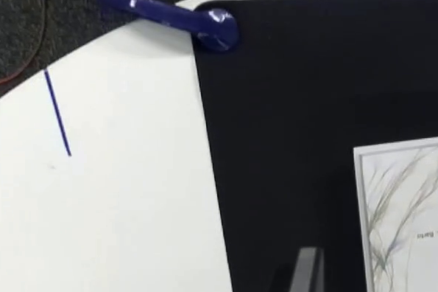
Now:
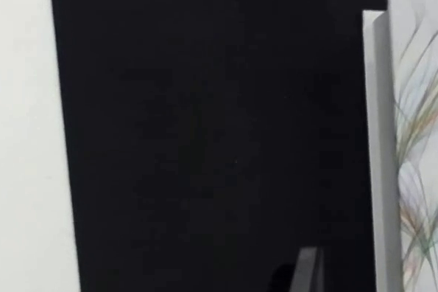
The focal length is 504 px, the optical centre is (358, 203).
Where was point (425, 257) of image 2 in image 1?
[383, 270]
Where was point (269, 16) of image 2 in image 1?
[308, 155]
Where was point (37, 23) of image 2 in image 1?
[206, 173]
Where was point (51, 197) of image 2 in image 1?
[216, 246]
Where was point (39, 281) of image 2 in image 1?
[213, 282]
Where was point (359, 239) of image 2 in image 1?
[356, 254]
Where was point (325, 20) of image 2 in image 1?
[335, 153]
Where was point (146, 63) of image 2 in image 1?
[253, 184]
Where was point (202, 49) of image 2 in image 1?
[277, 175]
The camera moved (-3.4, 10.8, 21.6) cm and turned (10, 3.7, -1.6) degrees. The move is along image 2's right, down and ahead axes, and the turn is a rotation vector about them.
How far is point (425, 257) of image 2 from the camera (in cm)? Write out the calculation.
Match in image 1: (383, 270)
Lens distortion: small
With the camera's turn undone = (383, 270) rotated by (-10, -3.7, 1.6) degrees = (347, 363)
Parallax in y = 363 - 257 = 106 px
Pixels from centre = 363 - 203 = 160 px
Depth = (focal length × move down - pixels from centre × move ahead) / parallax = (504 × 10.8 - 160 × 21.6) / 106 = (5443.2 - 3456) / 106 = 1987.2 / 106 = 18.7 cm
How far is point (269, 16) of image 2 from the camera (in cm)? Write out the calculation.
Match in image 1: (308, 155)
Lens distortion: small
With the camera's turn undone = (308, 155) rotated by (-10, -3.7, 1.6) degrees = (275, 241)
Parallax in y = 241 - 16 = 225 px
Pixels from centre = 241 - 203 = 38 px
Depth = (focal length × move down - pixels from centre × move ahead) / parallax = (504 × 10.8 - 38 × 21.6) / 225 = (5443.2 - 820.8) / 225 = 4622.4 / 225 = 20.5 cm
